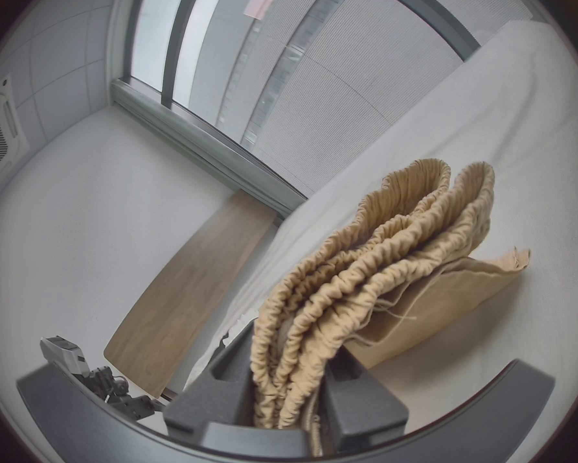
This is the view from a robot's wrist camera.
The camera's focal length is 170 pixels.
Would you say the surface at [226, 207] sits under 300 cm away from the camera? (Y/N) Answer: Y
distance the surface at [223, 247] and the surface at [226, 207] Answer: 32.7 cm
How much farther than the surface at [333, 185] is the surface at [216, 268] from the camera? Answer: 14.9 cm
The surface at [223, 247] — depth? Answer: 107.0 cm
camera to the surface at [251, 113] distance pls Answer: 100.7 cm
Which of the surface at [147, 338] or the surface at [159, 176] is the shorter distance from the camera? Answer: the surface at [147, 338]
